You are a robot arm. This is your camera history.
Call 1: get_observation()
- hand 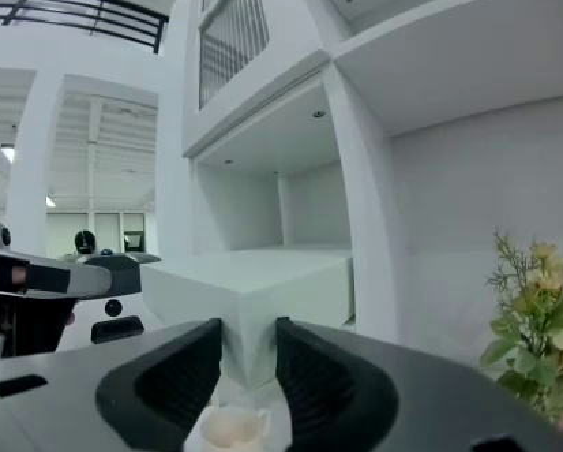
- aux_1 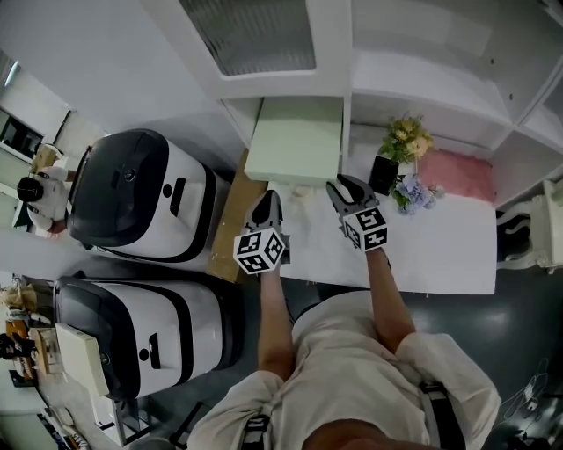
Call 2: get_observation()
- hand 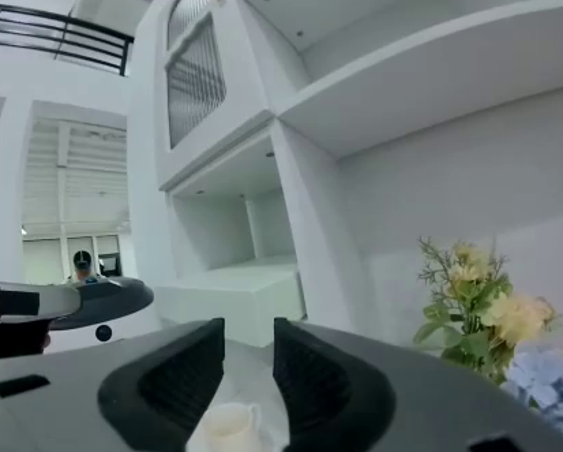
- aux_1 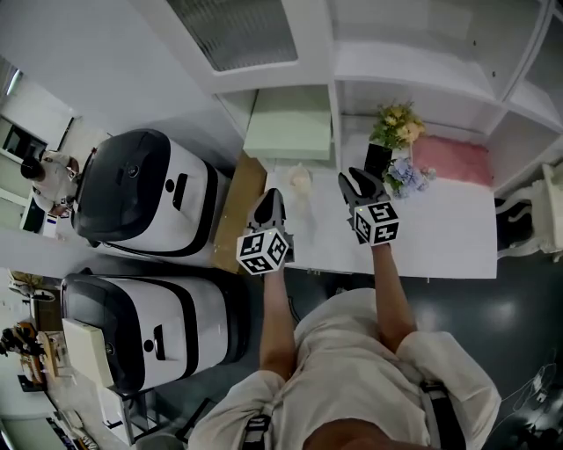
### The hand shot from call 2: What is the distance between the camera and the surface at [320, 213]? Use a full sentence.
The surface at [320, 213] lies at roughly 27.2 cm from the camera.

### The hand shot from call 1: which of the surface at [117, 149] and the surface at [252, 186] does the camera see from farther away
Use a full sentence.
Measured from the camera, the farther of the surface at [117, 149] and the surface at [252, 186] is the surface at [117, 149].

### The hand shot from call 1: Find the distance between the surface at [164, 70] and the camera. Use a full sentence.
The surface at [164, 70] appears at a camera distance of 125.7 cm.

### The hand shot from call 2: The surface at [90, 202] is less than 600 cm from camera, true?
Yes

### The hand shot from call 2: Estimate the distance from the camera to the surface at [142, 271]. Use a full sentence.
The depth at the surface at [142, 271] is 109.5 cm.

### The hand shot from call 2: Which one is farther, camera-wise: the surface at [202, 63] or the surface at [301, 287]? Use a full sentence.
Of the surface at [202, 63] and the surface at [301, 287], the more remote from the camera is the surface at [202, 63].

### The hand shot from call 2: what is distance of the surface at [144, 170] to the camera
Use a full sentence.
In camera coordinates, the surface at [144, 170] has a depth of 100.3 cm.

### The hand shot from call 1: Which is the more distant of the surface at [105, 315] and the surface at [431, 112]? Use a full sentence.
Between the surface at [105, 315] and the surface at [431, 112], the object deeper in the scene is the surface at [105, 315].

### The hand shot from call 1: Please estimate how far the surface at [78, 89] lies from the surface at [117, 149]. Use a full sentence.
The distance from the surface at [78, 89] to the surface at [117, 149] is 137.2 cm.

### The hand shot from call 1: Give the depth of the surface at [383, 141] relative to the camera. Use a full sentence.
The distance from the camera to the surface at [383, 141] comes out to 27.6 cm.

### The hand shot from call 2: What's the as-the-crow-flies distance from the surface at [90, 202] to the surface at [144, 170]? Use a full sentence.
The direct distance between the surface at [90, 202] and the surface at [144, 170] works out to 298.1 cm.

